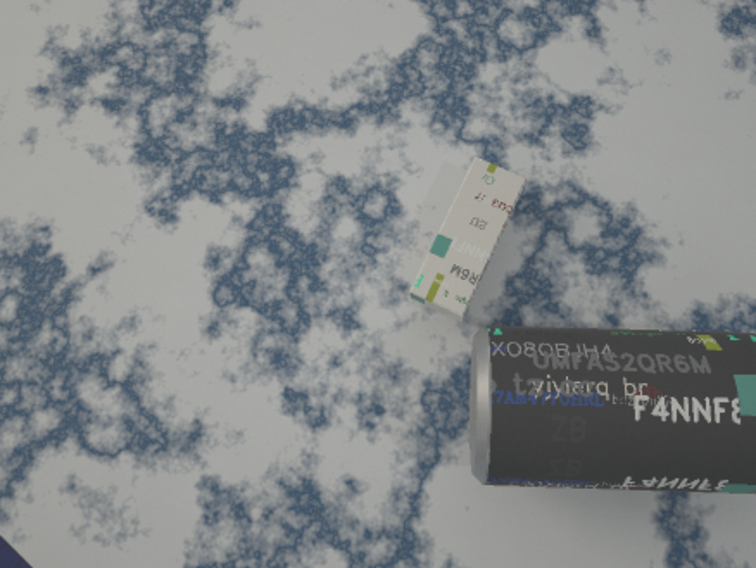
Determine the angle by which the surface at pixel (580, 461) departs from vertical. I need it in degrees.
51°.
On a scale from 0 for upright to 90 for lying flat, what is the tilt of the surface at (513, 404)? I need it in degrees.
89°.
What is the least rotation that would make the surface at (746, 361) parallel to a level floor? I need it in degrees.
35°.
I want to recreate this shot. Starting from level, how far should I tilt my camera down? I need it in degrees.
77°.
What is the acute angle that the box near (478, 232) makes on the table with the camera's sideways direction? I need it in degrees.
64°.
